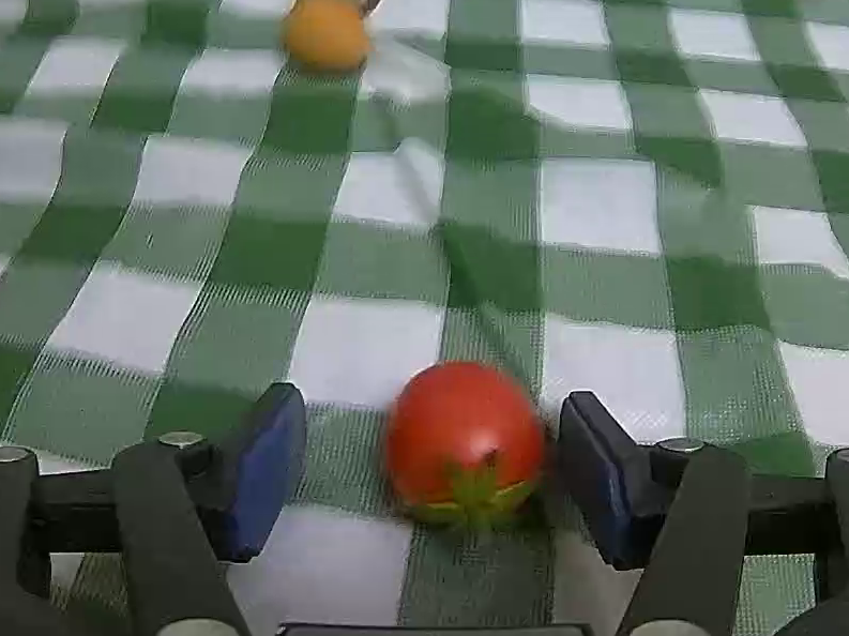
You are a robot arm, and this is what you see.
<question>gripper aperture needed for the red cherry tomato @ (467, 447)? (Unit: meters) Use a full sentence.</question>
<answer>The red cherry tomato @ (467, 447) has a width of 0.030m.</answer>
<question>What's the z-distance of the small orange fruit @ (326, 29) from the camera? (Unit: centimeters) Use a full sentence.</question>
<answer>From the viewpoint of this photo, the small orange fruit @ (326, 29) is 25.5cm away.</answer>
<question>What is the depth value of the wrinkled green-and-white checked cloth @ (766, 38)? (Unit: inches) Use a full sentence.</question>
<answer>The distance between the lens and the wrinkled green-and-white checked cloth @ (766, 38) is 11.7in.</answer>
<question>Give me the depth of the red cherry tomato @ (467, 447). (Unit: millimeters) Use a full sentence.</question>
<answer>The red cherry tomato @ (467, 447) lies at roughly 138mm from the camera.</answer>
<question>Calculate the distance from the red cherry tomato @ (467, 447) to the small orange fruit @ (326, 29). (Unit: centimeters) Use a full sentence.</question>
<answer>The distance of the red cherry tomato @ (467, 447) from the small orange fruit @ (326, 29) is about 16.1cm.</answer>
